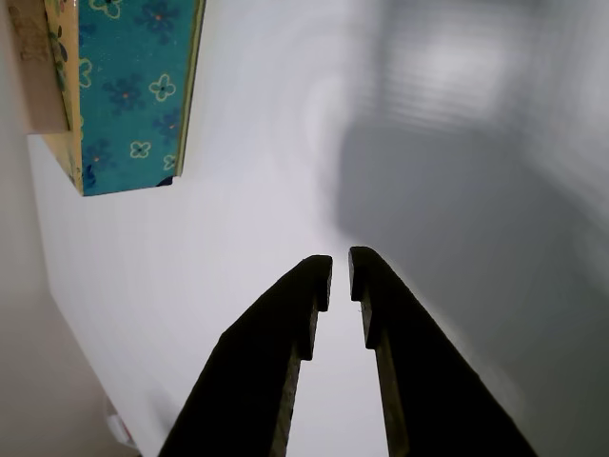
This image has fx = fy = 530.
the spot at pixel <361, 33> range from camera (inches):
6
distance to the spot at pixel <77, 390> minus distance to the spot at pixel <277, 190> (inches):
19
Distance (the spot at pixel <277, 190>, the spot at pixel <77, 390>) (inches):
26
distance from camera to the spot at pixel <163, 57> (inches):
8
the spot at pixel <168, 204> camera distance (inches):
10
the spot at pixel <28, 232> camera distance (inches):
22
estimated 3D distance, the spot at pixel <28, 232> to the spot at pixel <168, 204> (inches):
17
